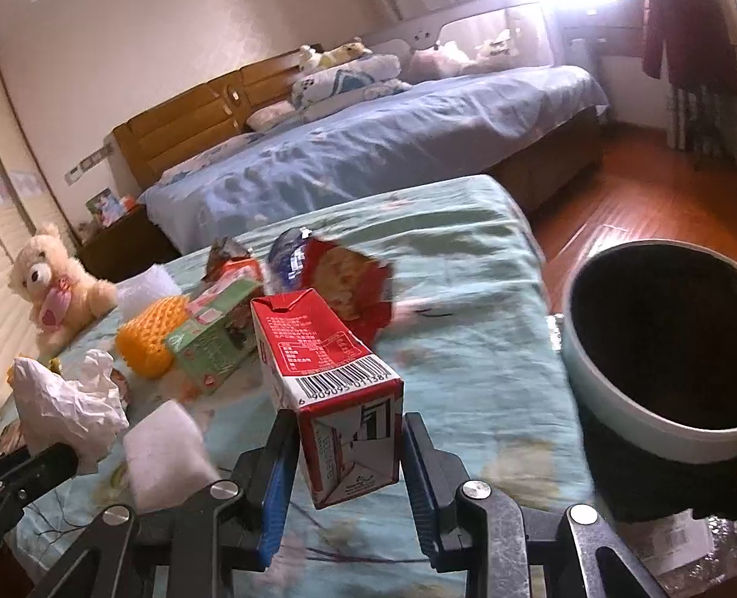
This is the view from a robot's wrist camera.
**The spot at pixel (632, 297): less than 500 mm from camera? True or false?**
true

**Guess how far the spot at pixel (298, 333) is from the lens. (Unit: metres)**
approx. 0.144 m

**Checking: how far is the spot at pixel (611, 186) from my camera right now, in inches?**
approx. 51.1 in

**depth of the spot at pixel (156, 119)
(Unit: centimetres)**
approx. 195.8 cm

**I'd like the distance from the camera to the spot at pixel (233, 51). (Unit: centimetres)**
approx. 215.7 cm

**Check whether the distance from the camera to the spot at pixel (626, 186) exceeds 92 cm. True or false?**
true

